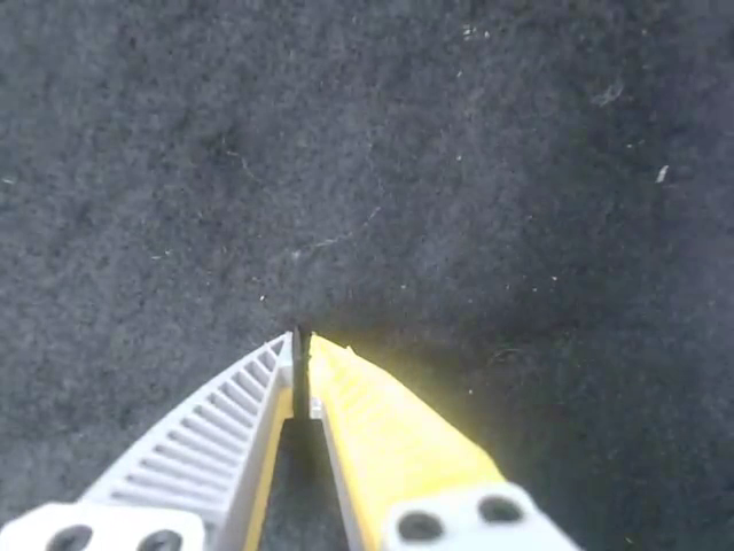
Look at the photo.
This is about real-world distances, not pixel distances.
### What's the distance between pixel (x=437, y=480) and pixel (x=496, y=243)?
around 67 mm

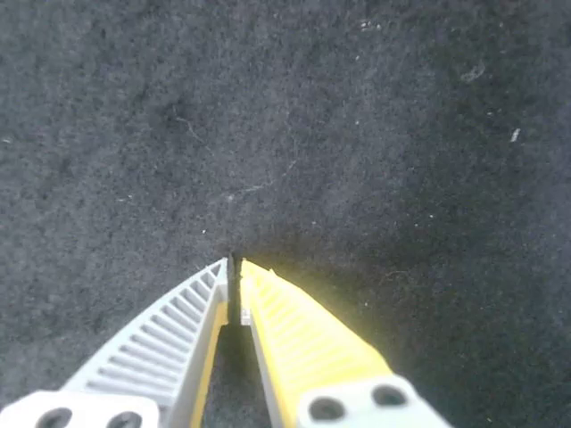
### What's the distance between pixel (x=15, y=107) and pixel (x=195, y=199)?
around 64 mm

